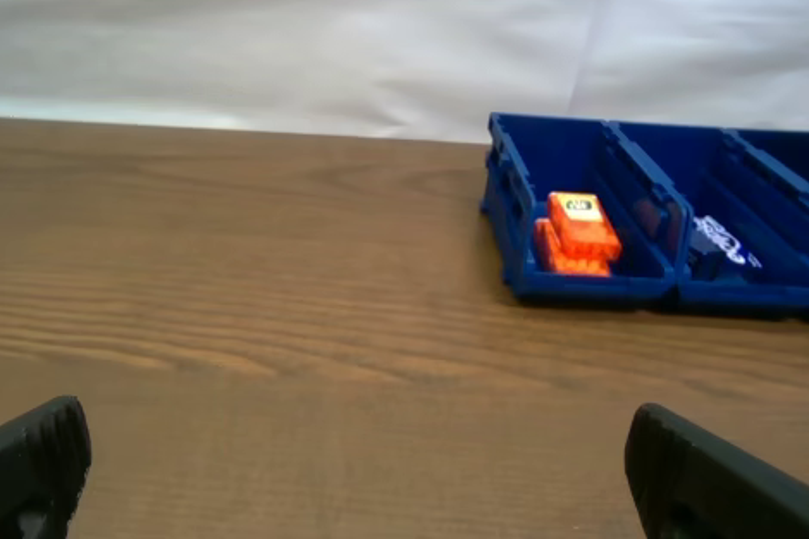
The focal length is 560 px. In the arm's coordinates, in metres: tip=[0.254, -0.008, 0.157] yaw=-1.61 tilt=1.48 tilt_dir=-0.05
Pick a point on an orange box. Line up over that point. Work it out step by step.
Orange box: at (577, 217)
Where the gripper would land: below the image
Error right in the image ≈ 0.165 m
Error up in the image ≈ 0.287 m
Image right, in the arm's axes = (cos(yaw), sin(yaw)) = (cos(-1.61), sin(-1.61)) = (-0.039, -0.999)
Image up, in the arm's axes = (-sin(yaw), cos(yaw)) = (0.999, -0.039)
Move = error right * image right + error up * image up = 0.165 * (-0.039, -0.999) + 0.287 * (0.999, -0.039) = (0.280, -0.176) m
New position = tip + move = (0.254, -0.008) + (0.280, -0.176) = (0.534, -0.184) m
Distance to move = sqrt(0.280^2 + (-0.176)^2) = 0.331 m
Already lined up (within 0.02 m)? 0.331 >= 0.02, so no
